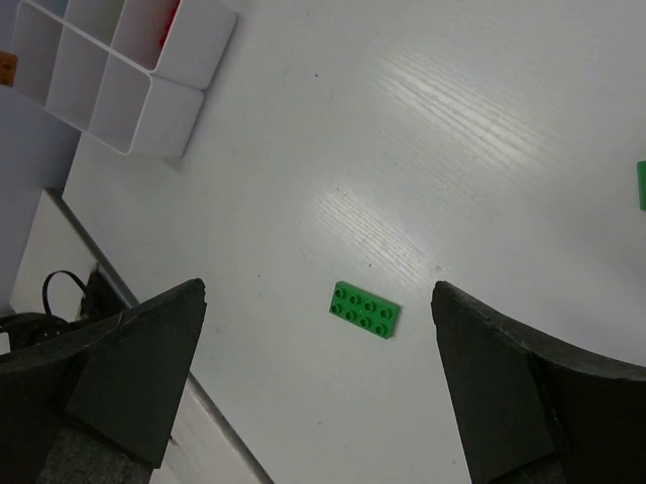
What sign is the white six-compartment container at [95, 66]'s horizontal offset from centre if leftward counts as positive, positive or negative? Positive
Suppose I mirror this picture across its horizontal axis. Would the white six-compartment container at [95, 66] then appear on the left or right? Left
